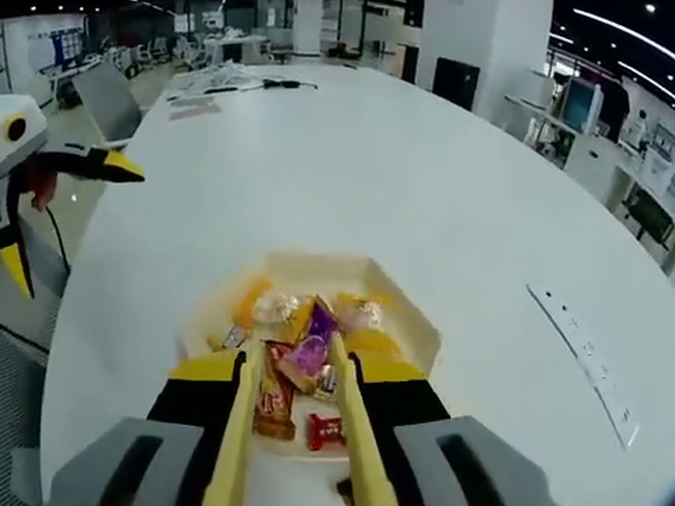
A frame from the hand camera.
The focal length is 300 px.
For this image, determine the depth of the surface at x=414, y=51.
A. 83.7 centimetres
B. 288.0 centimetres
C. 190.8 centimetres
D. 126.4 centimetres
B
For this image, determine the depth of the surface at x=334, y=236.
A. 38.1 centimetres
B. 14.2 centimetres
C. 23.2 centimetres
A
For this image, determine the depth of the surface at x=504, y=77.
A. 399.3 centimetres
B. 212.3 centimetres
B
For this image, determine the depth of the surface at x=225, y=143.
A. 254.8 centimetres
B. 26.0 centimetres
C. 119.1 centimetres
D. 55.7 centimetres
D
